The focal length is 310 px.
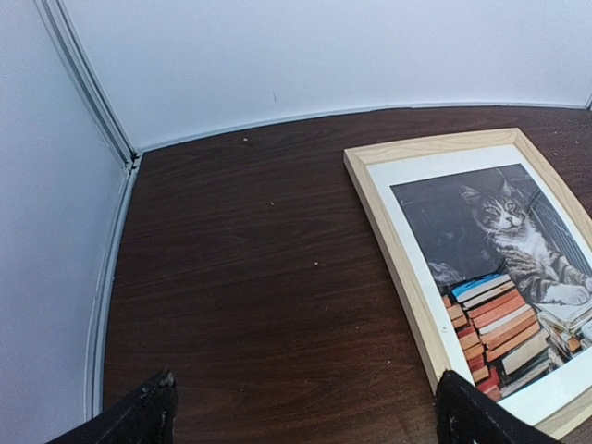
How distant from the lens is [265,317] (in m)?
0.331

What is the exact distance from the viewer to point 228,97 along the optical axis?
1.666 feet

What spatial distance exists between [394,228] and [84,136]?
1.648 ft

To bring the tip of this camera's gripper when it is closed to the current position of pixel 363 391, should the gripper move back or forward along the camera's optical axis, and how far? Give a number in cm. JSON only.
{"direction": "forward", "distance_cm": 18.3}

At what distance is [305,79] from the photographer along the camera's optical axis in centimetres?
50.1

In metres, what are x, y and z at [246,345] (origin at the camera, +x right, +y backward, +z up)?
(-0.061, -0.314, -0.121)

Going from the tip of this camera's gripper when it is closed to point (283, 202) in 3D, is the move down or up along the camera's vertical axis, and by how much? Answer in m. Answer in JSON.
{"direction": "up", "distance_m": 0.093}

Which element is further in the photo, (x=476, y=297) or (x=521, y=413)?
(x=476, y=297)

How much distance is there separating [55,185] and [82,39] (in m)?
0.251

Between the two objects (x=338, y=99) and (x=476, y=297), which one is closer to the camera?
(x=476, y=297)

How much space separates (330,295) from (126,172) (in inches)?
17.12

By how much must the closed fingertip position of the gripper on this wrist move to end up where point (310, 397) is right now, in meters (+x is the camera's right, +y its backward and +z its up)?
(0.005, -0.184, -0.110)

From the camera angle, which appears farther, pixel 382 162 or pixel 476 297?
pixel 382 162

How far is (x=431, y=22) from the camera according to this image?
427 millimetres

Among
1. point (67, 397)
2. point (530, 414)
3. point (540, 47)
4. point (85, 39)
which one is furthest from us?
point (540, 47)

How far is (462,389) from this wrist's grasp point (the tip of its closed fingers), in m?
0.049

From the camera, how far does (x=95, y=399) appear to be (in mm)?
276

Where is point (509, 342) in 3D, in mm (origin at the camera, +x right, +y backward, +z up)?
(227, -279, -123)

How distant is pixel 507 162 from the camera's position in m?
0.437

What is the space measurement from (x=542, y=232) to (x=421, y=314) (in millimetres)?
236

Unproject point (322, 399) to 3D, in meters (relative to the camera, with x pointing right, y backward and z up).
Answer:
(0.018, -0.275, -0.164)

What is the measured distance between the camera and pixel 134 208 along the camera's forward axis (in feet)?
1.459

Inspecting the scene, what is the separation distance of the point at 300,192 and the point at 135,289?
0.260m

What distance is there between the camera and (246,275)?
1.190 feet

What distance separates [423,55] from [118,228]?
1.957 feet

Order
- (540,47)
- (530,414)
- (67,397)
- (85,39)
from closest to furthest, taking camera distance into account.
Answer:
(530,414) → (67,397) → (85,39) → (540,47)

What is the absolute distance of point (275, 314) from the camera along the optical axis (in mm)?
332
